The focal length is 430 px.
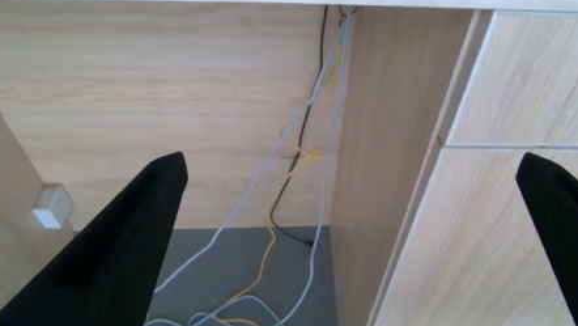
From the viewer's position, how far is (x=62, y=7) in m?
0.84

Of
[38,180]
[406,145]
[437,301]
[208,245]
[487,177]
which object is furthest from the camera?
[208,245]

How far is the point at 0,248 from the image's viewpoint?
99.1 cm

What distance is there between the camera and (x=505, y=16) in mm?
292

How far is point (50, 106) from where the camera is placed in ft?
3.29

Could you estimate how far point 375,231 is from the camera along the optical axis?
24.88 inches

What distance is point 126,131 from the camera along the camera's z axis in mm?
1048

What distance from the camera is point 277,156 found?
43.22 inches

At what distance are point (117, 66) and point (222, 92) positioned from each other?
0.21 metres

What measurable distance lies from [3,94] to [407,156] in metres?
0.90

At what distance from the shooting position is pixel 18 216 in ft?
3.46

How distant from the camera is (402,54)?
1.626ft

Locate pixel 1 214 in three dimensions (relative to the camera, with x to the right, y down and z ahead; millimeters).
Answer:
(-615, 112, 1001)

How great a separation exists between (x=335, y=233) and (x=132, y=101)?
56.9 centimetres

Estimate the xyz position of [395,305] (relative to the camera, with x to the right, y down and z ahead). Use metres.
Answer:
(0.155, 0.207, 0.615)

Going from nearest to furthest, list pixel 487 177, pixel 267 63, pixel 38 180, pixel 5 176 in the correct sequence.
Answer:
1. pixel 487 177
2. pixel 267 63
3. pixel 5 176
4. pixel 38 180

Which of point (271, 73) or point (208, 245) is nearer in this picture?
point (271, 73)

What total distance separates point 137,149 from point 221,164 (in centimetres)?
19.8

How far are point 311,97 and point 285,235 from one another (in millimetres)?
472

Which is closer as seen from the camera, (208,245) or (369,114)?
(369,114)

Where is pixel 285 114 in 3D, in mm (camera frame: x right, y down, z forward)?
(-4, -105, 1004)

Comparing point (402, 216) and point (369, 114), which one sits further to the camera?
point (369, 114)

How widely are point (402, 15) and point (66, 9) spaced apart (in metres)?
0.64
